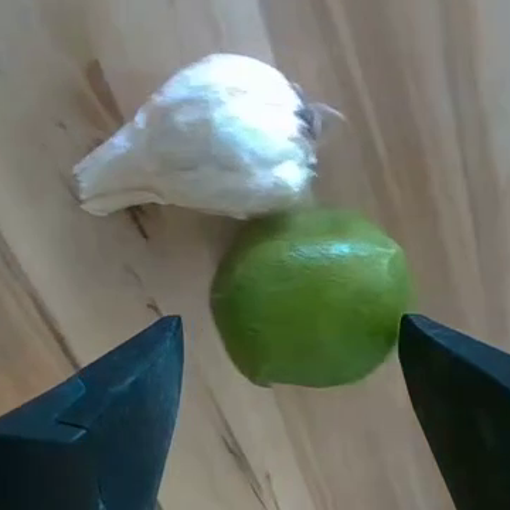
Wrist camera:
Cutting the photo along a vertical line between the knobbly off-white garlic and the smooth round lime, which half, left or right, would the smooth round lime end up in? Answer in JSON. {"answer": "right"}
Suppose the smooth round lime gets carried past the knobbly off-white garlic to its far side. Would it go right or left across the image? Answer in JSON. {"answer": "left"}
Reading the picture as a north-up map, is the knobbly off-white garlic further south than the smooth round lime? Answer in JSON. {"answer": "no"}
